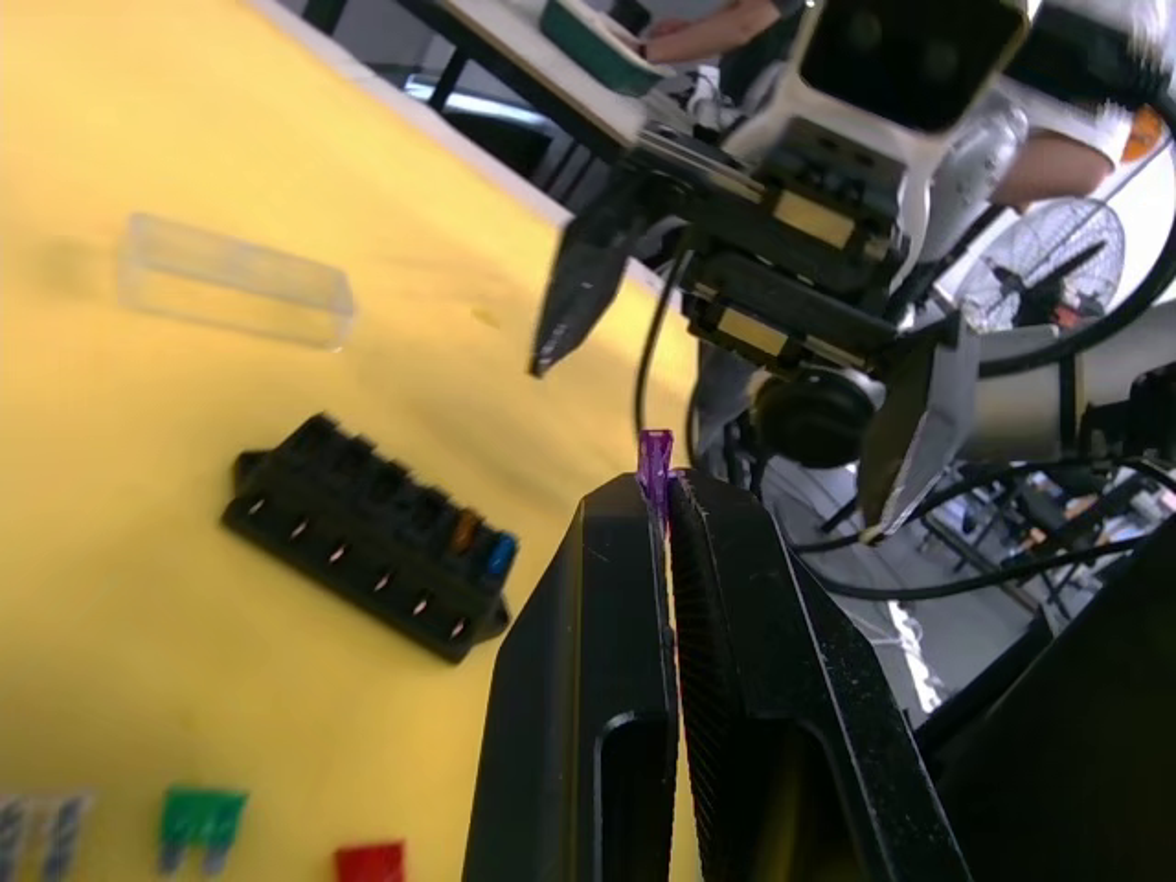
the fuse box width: 4.6 centimeters
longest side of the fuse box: 10.6 centimeters
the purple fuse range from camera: 10.1 centimeters
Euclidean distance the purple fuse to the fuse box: 15.5 centimeters
